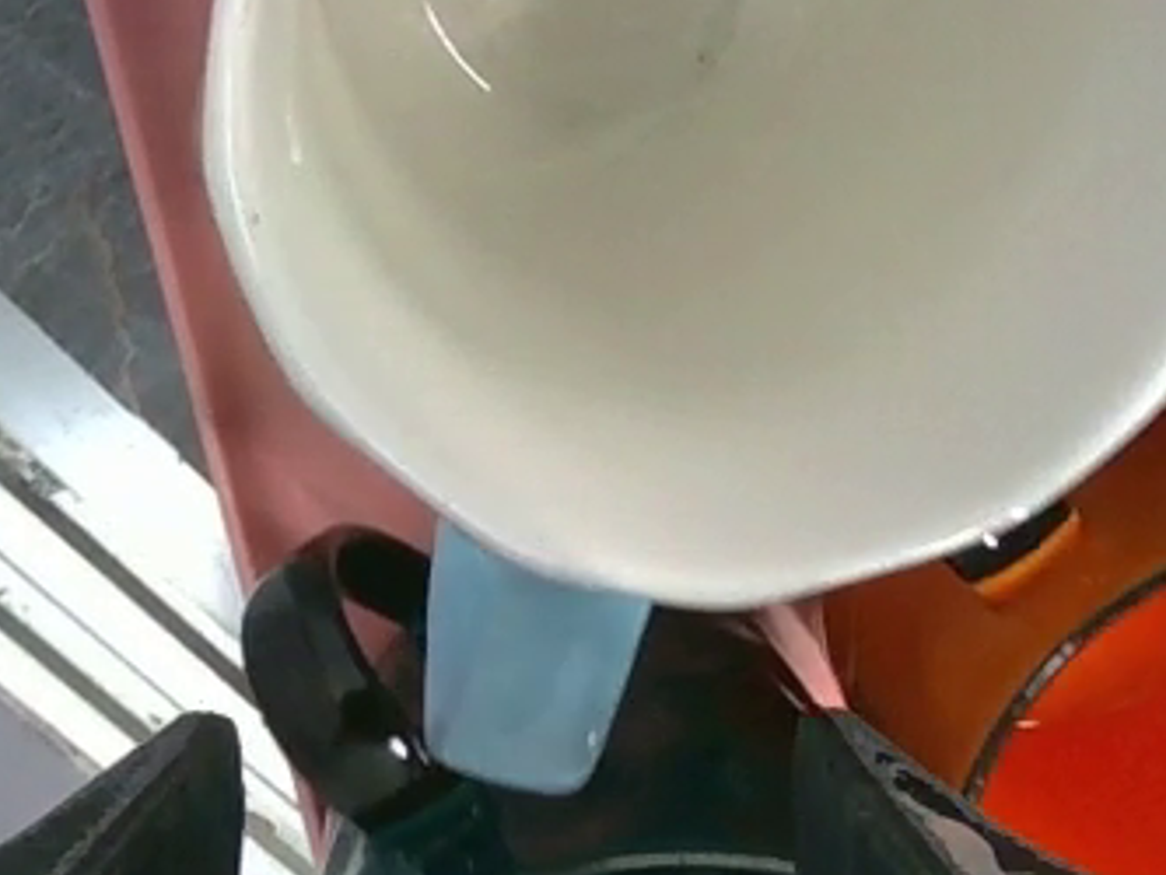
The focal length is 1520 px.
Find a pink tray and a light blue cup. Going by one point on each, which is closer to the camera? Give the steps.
Pink tray: pixel (295, 477), depth ≈ 24.1 cm
Light blue cup: pixel (533, 652), depth ≈ 14.5 cm
Depths: 14.5 < 24.1
Answer: light blue cup
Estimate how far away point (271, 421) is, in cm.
23.5
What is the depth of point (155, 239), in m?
0.21
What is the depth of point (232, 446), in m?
0.23
